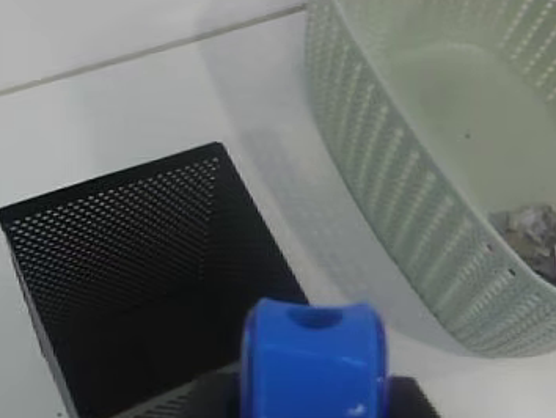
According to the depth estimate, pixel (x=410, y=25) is 433 mm from the camera.
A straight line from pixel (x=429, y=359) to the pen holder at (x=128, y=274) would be 140 mm long.
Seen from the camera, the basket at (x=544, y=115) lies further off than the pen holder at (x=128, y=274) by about 138 mm.
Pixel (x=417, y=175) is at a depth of 299 mm.
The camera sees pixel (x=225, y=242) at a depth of 279 mm.
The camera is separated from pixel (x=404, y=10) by 422 mm.
